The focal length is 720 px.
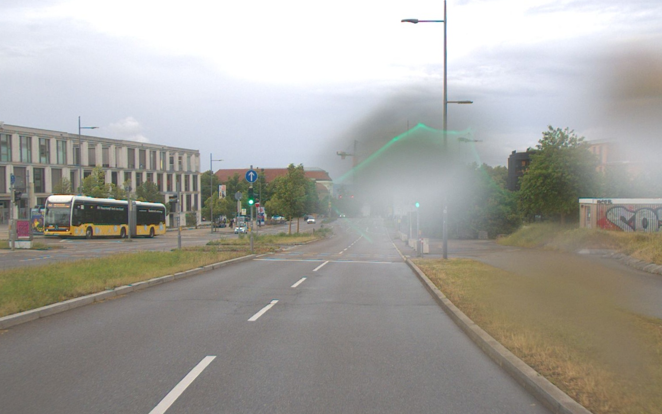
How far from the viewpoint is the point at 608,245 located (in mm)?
34433

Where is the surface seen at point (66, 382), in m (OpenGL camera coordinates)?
(-2.51, -1.58, -6.75)

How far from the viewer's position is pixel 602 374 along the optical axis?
22.1ft

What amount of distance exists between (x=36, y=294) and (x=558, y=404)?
31.0ft

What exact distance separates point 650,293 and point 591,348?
6.39m

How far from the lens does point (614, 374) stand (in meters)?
6.73

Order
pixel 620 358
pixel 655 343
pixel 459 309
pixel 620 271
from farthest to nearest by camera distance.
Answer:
pixel 620 271, pixel 459 309, pixel 655 343, pixel 620 358

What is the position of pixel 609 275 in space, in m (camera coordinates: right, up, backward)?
(7.10, -1.67, -18.25)

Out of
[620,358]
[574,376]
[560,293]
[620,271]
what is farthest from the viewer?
[620,271]

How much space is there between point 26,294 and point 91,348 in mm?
4944

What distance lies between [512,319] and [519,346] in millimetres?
2429

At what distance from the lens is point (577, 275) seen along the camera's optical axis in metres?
18.5

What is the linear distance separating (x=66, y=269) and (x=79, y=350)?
35.9 feet

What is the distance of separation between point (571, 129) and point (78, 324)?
43.1 meters

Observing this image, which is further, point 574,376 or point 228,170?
point 228,170

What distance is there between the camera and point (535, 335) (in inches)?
353

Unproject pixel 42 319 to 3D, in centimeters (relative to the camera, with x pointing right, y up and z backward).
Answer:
(-434, -161, -1073)

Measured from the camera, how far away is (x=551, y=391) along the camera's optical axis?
6203 millimetres

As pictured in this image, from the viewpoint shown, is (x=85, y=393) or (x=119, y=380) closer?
(x=85, y=393)

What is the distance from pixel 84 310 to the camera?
38.8 feet

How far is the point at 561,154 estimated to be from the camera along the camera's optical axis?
4794cm

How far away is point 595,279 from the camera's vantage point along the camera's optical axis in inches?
671

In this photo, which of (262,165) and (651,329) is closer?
(651,329)
